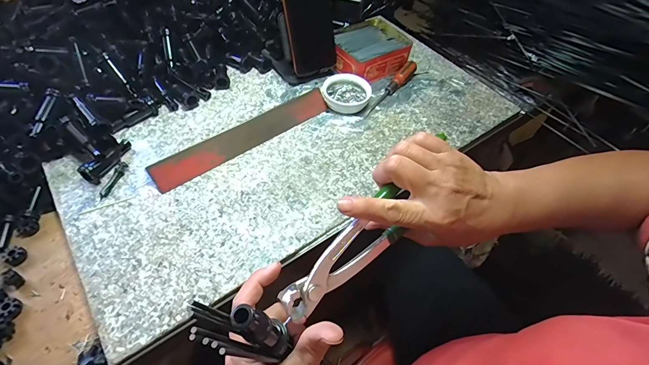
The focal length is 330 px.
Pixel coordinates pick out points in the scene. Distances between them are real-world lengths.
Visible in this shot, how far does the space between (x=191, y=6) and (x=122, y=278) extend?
443mm

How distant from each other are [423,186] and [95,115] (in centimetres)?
40.1

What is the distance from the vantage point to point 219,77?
1.688 ft

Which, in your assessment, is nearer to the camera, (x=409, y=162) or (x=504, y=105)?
(x=409, y=162)

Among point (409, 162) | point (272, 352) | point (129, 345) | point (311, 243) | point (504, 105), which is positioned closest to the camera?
point (272, 352)

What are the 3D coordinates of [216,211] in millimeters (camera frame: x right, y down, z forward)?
(-127, 34, 389)

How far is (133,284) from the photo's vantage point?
331mm

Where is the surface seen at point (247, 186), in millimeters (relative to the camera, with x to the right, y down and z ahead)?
(-96, 5, 413)

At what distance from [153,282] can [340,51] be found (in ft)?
1.407

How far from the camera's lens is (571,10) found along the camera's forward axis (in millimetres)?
613

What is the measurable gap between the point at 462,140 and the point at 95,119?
494mm

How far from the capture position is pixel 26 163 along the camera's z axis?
379 mm

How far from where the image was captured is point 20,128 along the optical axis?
39.3 centimetres

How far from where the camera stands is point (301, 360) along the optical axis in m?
0.230

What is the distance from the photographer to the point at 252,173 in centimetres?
42.7

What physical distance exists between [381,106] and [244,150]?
9.02 inches

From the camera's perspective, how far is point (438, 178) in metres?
0.261

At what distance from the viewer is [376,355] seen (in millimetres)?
579

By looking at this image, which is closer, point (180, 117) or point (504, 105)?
point (180, 117)

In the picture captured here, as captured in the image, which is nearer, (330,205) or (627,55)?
(330,205)

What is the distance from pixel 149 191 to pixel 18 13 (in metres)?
0.364

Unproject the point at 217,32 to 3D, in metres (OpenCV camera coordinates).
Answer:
(-0.177, -0.248, 0.550)

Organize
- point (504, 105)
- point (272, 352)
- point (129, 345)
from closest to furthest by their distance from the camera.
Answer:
point (272, 352) < point (129, 345) < point (504, 105)
